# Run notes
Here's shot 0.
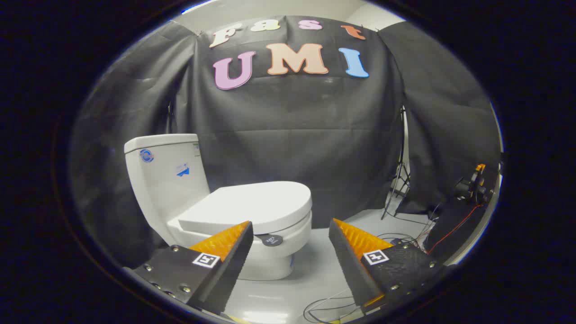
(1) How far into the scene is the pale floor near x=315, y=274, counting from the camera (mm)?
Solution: 506
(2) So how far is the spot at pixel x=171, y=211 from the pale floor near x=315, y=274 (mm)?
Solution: 678
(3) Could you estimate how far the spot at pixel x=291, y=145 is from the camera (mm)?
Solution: 793
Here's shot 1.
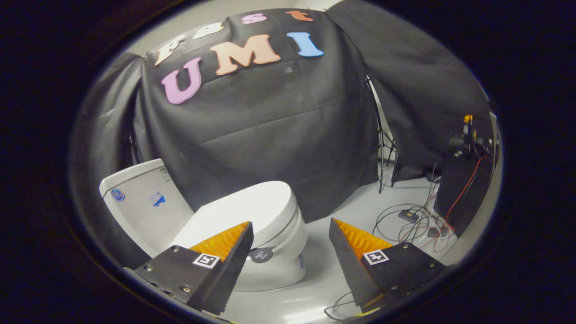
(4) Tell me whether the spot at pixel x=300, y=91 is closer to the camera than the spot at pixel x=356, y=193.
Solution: yes
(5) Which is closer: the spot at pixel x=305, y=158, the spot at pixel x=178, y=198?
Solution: spot at pixel x=178, y=198
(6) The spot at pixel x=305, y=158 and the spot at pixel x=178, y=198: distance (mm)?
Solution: 662
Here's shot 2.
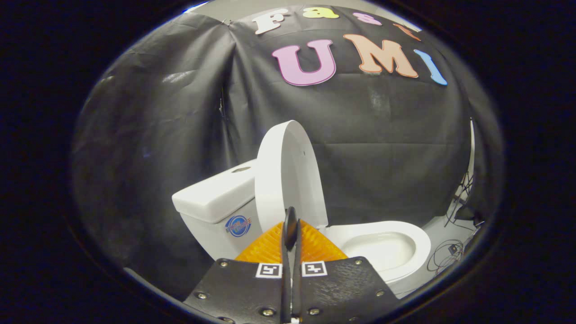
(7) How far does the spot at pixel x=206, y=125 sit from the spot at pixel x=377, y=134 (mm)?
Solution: 724
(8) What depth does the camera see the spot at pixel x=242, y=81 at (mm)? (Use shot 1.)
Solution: 621
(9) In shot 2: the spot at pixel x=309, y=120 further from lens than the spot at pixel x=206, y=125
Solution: yes
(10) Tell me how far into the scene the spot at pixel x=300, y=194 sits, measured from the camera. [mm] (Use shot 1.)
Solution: 820
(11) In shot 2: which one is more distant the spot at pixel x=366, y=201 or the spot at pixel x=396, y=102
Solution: spot at pixel x=366, y=201
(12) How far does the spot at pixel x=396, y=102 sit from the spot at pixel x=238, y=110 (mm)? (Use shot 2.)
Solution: 729
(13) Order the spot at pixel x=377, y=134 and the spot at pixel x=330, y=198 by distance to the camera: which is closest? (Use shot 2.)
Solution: spot at pixel x=377, y=134
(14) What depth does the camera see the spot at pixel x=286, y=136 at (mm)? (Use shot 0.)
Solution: 784
